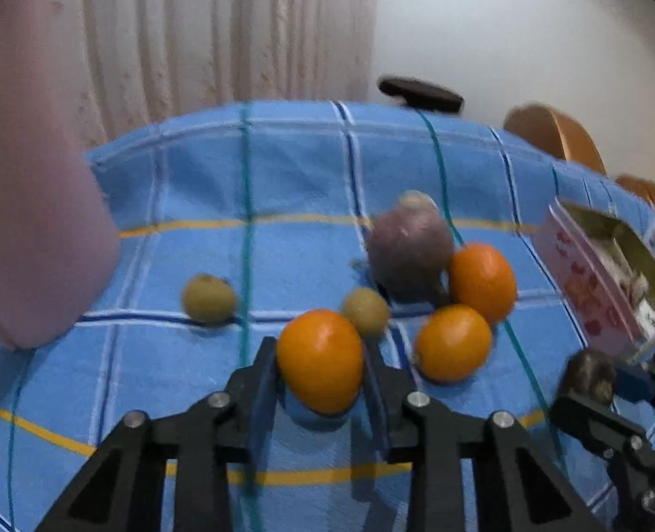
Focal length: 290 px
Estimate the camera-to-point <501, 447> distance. It's roughly 5.2 cm from the lens.
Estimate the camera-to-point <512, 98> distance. It's roughly 165.9 cm from the lens.
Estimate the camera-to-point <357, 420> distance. It's roughly 11.2 cm from the lens.
